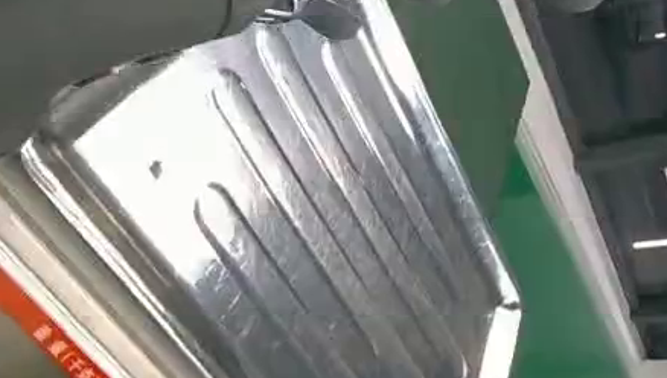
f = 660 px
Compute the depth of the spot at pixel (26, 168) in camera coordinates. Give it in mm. Roughly 197 millimeters.
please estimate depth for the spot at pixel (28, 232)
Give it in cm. Its depth is about 19.9 centimeters.
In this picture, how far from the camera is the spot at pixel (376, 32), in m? 0.386 meters, roughly.
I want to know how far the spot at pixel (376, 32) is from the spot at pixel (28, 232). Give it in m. Around 0.242 meters.
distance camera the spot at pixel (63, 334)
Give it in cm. I'd say 21.0 centimeters.
